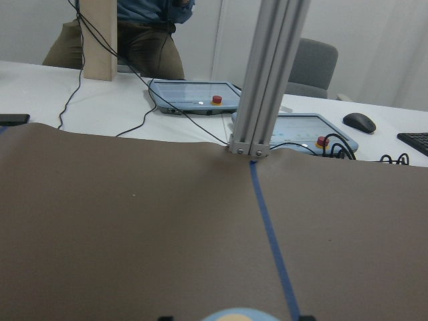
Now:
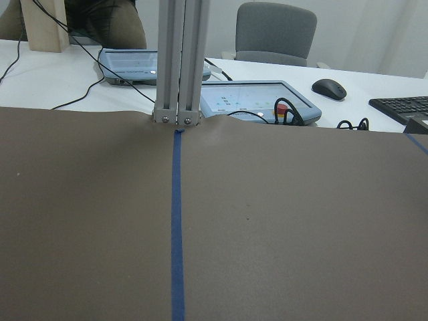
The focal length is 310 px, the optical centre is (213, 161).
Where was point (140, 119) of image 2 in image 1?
[217, 150]
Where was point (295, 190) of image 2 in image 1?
[363, 218]
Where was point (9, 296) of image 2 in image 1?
[164, 296]
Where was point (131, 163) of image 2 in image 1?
[221, 189]
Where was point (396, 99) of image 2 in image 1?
[423, 134]
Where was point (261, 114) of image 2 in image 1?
[305, 145]
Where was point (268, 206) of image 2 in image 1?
[344, 231]
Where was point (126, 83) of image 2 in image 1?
[178, 112]
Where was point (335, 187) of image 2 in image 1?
[395, 216]
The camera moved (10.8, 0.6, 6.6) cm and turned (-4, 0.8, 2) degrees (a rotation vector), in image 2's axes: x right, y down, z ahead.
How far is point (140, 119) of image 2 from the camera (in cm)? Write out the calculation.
Same point in image 1: (217, 150)
Lens distortion: small
Without the rotation = (217, 150) rotated by (4, -0.8, -2) degrees = (212, 128)
Parallax in x = 212 - 140 = 72 px
Pixels from centre = 212 - 213 = -1 px
Depth = (focal length * move right - pixels from centre * move ahead) / parallax = (310 * 10.8 - (-1) * 6.6) / 72 = (3348 - (-6.6)) / 72 = 3354.6 / 72 = 46.6 cm
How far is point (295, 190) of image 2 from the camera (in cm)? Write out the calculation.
Same point in image 1: (363, 218)
Lens distortion: small
Without the rotation = (363, 218) rotated by (4, -0.8, -2) degrees = (358, 190)
Parallax in x = 358 - 295 = 63 px
Pixels from centre = 358 - 213 = 145 px
Depth = (focal length * move right - pixels from centre * move ahead) / parallax = (310 * 10.8 - 145 * 6.6) / 63 = (3348 - 957) / 63 = 2391 / 63 = 38.0 cm
